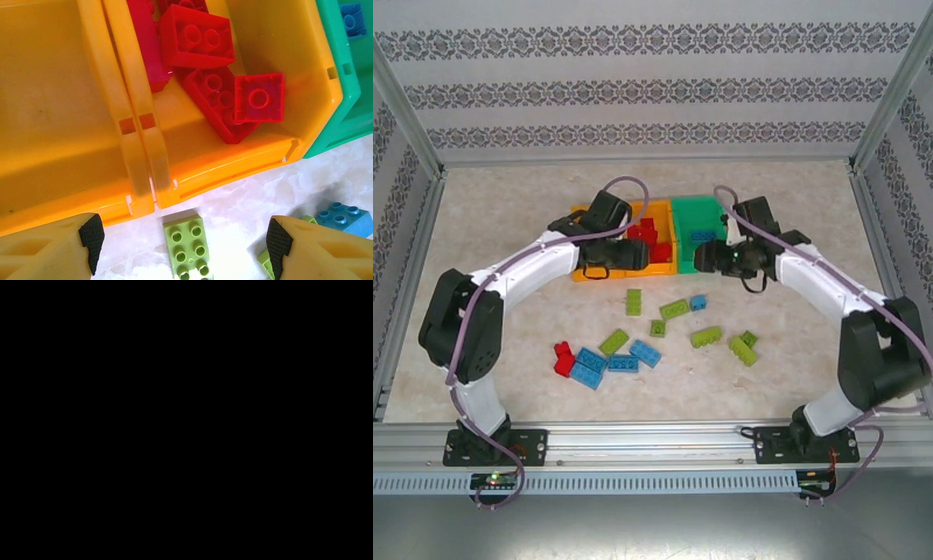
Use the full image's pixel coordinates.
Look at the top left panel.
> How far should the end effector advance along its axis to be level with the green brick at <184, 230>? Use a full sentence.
The approach-axis offset between the TCP and the green brick at <184, 230> is 6.3 cm.
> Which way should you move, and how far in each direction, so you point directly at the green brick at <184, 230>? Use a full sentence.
Centering the claw on the green brick at <184, 230> means moving it 0.0 cm left and 7.1 cm down.
